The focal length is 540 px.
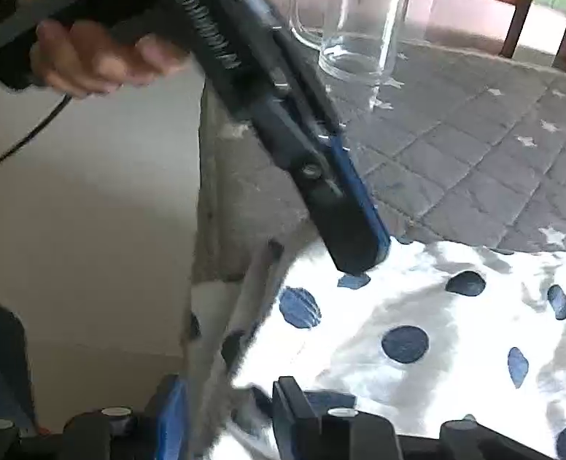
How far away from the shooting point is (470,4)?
12.113 feet

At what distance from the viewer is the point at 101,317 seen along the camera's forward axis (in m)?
1.195

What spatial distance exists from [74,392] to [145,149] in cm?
87.5

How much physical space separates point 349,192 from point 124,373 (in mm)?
1038

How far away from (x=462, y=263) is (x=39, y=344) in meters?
1.065

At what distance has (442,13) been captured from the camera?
352.3 centimetres

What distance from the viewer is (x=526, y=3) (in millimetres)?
2426

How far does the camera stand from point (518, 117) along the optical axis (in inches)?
23.14

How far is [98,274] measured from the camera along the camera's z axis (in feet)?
4.226

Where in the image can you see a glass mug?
(362,8)

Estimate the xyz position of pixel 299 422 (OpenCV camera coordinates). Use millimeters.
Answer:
(4, 37, 100)

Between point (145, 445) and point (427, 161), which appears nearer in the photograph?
point (145, 445)

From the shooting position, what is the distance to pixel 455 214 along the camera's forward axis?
1.382 feet

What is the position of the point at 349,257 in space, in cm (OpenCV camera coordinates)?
(2.3, 0.9, 18.8)

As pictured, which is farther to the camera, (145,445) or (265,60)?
(265,60)

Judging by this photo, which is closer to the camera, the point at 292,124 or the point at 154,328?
the point at 292,124

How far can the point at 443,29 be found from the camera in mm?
3316

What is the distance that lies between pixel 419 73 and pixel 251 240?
1.257 feet
